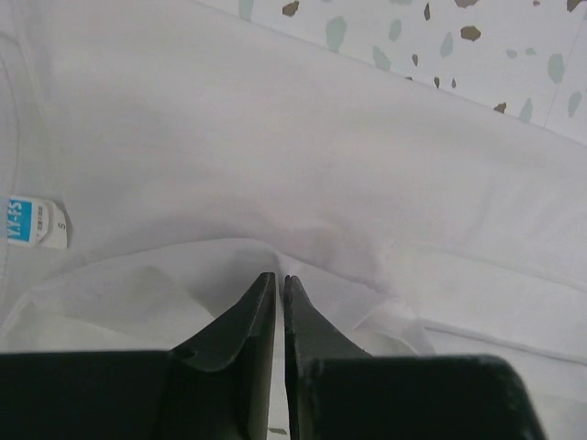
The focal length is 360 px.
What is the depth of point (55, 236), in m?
0.181
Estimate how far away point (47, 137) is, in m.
0.171
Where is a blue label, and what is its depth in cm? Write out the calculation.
Pixel: (19, 208)
Edge pixels: (19, 200), (19, 240)
Apparent span = 240 - 200 = 40 px
Actual span ≈ 2.0 cm
Depth = focal length * actual span / apparent span = 360 * 2.0 / 40 = 18.0 cm
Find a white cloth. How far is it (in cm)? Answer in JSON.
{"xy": [200, 127], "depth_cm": 18.7}
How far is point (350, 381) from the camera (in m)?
0.032
